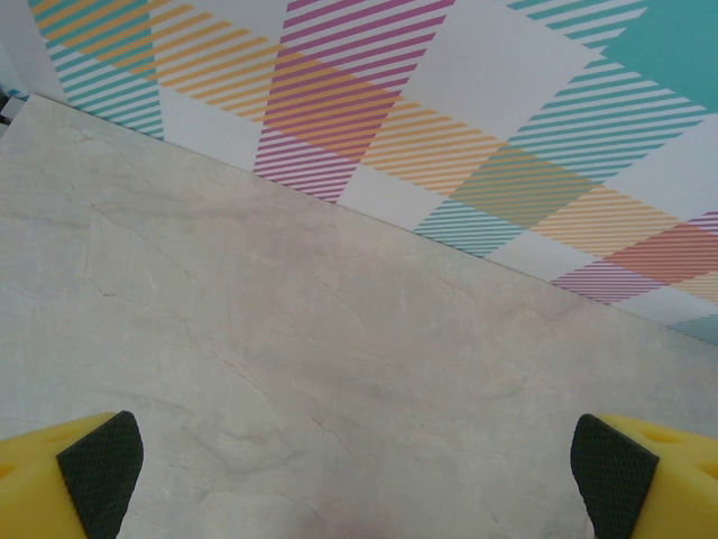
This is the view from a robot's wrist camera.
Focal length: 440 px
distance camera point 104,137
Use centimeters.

Its depth is about 40.4 cm.

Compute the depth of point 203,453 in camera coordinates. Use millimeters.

347 mm.

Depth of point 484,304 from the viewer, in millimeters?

About 473 mm.

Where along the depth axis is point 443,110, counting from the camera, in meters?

I'd say 0.313 m.

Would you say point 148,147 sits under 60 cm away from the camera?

yes

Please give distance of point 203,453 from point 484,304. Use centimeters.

It's about 30.8 cm.

